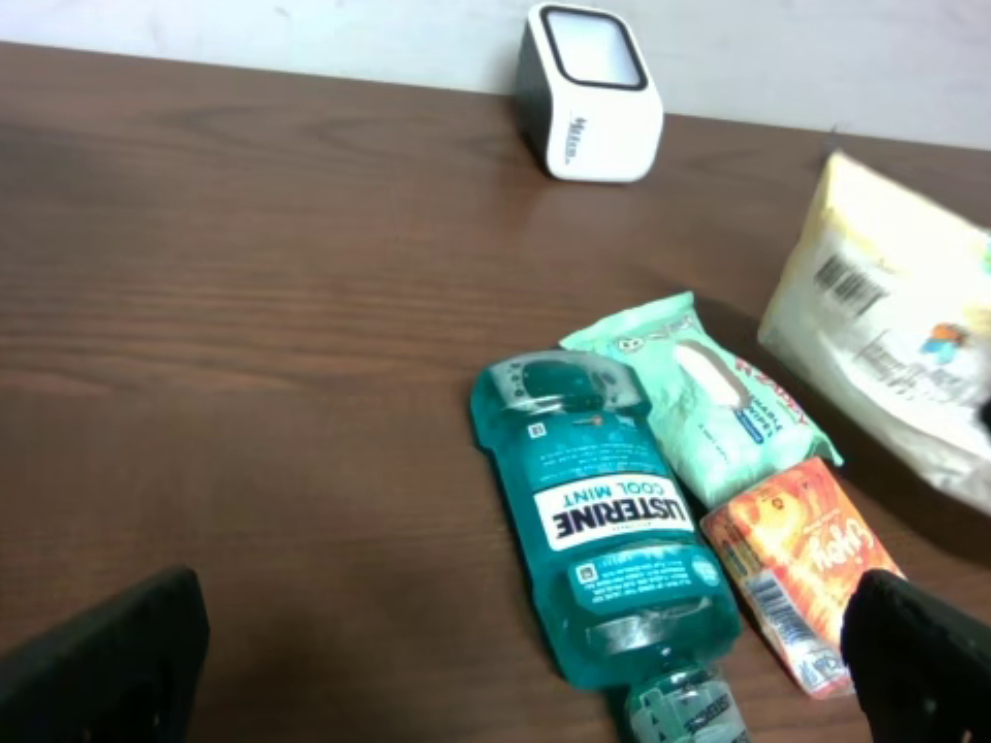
Lateral shift needed to align the end effector with the snack packet at (797, 547) (inches)?
right: 3.9
Is the fingertip distance to the barcode at (843, 281) shorter than 6 in? (yes/no)
No.
Forward distance along the gripper's axis, fingertips to the blue mouthwash bottle at (632, 595) (inches)?
3.5
